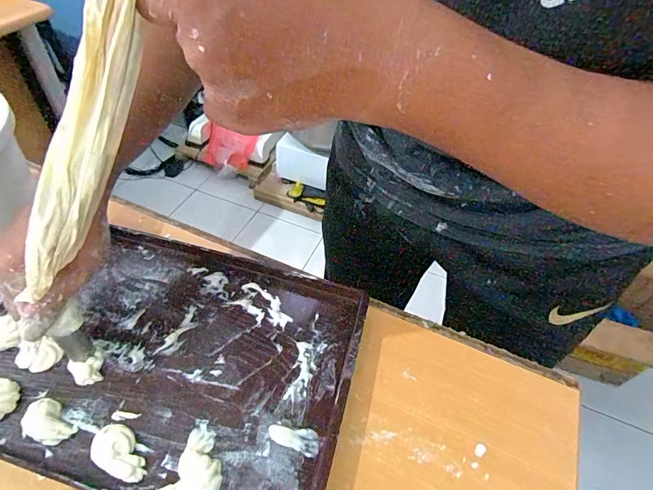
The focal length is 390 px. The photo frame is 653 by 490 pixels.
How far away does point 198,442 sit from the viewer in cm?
29.6

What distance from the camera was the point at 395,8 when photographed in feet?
0.589

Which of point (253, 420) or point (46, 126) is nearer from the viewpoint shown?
point (253, 420)

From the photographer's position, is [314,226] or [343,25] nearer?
[343,25]

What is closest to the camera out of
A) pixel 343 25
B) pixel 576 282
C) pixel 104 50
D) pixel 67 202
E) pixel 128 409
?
pixel 343 25

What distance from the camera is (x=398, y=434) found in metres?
0.324

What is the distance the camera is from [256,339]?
0.367 metres

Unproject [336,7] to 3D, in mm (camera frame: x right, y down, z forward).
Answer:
(3, -101, 176)

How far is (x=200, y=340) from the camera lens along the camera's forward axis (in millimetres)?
360

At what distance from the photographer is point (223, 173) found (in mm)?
1615

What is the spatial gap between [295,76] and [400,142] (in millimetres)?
260

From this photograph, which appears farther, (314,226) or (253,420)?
(314,226)

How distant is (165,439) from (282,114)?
268 mm

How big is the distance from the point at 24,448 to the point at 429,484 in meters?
0.326

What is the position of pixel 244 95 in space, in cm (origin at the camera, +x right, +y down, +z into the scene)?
(-4.1, -7.3, 19.5)

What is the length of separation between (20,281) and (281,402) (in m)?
0.228

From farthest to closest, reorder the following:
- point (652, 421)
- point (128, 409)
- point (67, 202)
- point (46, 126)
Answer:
point (652, 421) → point (46, 126) → point (128, 409) → point (67, 202)

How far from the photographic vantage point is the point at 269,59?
0.183m

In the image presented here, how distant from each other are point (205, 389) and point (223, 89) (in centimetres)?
25.3

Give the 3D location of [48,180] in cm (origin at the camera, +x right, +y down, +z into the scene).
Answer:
(-16.9, -3.9, 22.8)

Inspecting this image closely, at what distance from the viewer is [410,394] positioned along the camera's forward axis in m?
0.352

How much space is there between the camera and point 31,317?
10.91 inches

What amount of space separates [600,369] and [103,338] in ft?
4.304
